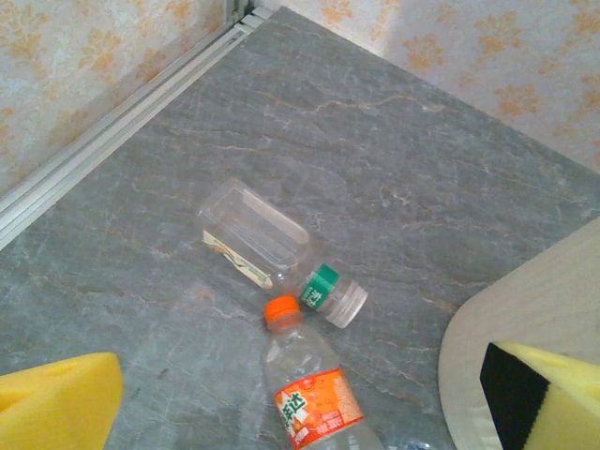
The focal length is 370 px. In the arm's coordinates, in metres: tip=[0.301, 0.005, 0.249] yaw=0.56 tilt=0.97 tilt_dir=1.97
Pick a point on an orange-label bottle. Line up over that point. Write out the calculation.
Orange-label bottle: at (317, 405)
Spot straight below the gripper: (238, 406)
Gap right in the image ≈ 0.052 m
Gap up in the image ≈ -0.001 m
Image right, in the arm's axes = (cos(yaw), sin(yaw)) = (cos(0.56), sin(0.56)) = (0.847, 0.531)
Image up, in the arm's axes = (-sin(yaw), cos(yaw)) = (-0.531, 0.847)
Move = gap right × image right + gap up × image up = 0.052 × (0.847, 0.531) + (-0.001) × (-0.531, 0.847) = (0.045, 0.027) m
New position = tip + move = (0.301, 0.005) + (0.045, 0.027) = (0.346, 0.032) m
Distance to move = √(0.045² + 0.027²) = 0.052 m
Lined up already (within 0.02 m)? 0.052 ≥ 0.02, so no
